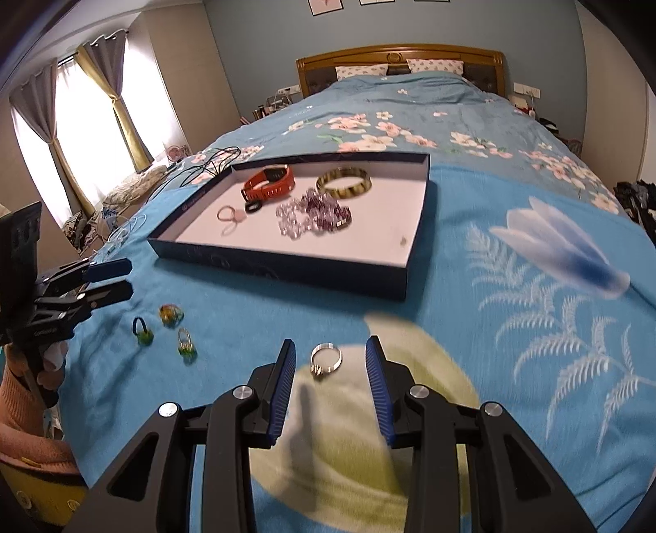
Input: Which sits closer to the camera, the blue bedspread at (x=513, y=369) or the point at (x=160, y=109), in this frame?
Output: the blue bedspread at (x=513, y=369)
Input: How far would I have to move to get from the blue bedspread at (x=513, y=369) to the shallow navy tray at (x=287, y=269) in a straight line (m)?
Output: 0.16 m
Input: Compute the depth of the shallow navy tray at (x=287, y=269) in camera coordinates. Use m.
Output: 0.18 m
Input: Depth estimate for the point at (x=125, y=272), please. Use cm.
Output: 20 cm
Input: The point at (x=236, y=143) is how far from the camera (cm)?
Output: 101 cm
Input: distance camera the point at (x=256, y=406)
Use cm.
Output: 7 cm
